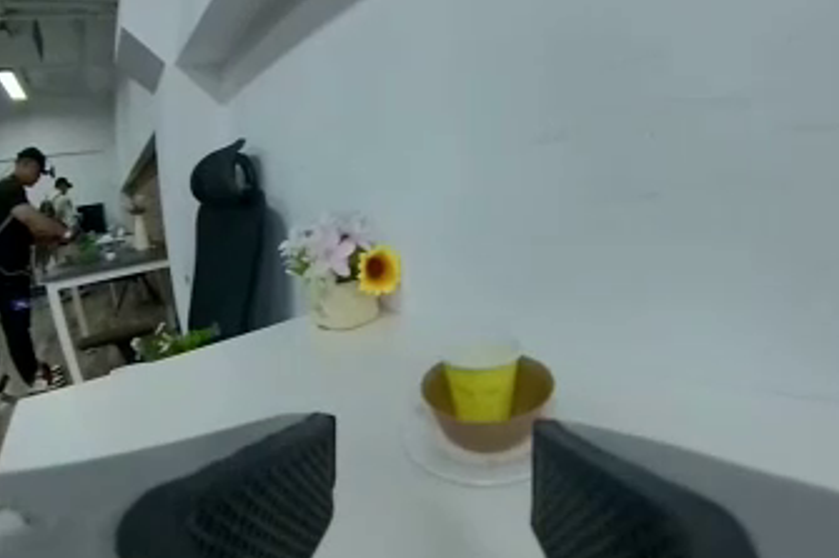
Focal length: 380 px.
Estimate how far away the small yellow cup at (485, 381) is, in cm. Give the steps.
Real span ~ 5.5 cm
Endpoints: (449, 381), (514, 381)
Apparent span = 514 - 449 = 65 px
Distance = focal length * real span / apparent span = 380 * 5.5 / 65 = 32.2 cm
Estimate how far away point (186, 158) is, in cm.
114.6
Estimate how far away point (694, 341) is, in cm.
33.4
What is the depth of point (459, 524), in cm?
22.1
